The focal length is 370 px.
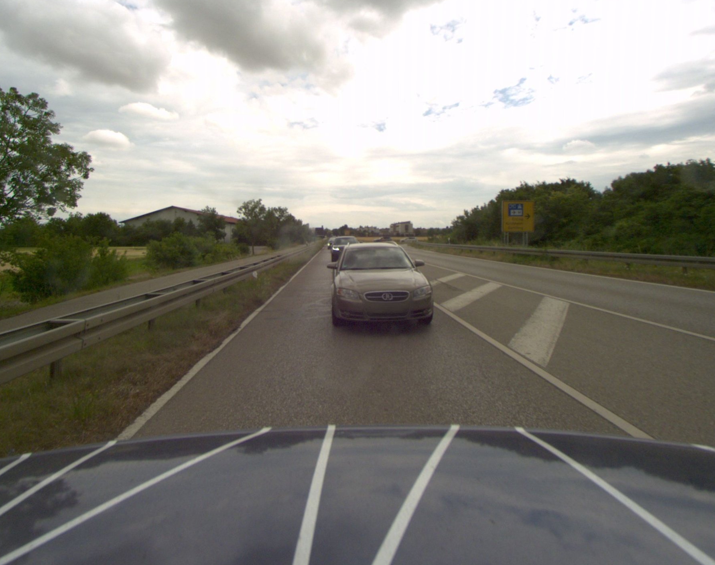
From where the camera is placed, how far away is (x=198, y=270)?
2107 centimetres

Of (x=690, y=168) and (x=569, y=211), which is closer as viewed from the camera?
(x=690, y=168)

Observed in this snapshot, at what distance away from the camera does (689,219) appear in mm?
22288

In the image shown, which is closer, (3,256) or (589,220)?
(3,256)

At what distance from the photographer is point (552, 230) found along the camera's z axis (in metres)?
35.5

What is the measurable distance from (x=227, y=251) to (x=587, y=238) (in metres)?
28.9

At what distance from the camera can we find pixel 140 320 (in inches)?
179

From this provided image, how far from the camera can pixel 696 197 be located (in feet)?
75.2

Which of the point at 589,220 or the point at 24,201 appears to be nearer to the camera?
the point at 24,201

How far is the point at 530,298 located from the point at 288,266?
1217cm

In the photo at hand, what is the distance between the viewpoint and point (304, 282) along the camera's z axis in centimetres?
1409

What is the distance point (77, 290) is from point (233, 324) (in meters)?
9.24

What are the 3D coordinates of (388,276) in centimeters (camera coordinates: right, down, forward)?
(53, -13, 684)

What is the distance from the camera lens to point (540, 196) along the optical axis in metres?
34.9

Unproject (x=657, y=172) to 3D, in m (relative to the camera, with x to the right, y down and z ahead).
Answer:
(20.72, -7.80, 26.41)

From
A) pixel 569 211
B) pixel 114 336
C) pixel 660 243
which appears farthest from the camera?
pixel 569 211

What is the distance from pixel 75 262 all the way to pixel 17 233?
1.81 metres

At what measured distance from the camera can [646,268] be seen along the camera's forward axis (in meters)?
12.4

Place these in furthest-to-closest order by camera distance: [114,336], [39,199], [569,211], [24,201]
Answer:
[569,211] → [39,199] → [24,201] → [114,336]

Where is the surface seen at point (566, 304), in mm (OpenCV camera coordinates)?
(4697, 449, 8794)

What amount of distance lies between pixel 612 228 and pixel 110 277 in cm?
3071

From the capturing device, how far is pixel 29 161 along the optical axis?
8160 mm

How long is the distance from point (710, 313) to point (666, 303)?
1044 millimetres
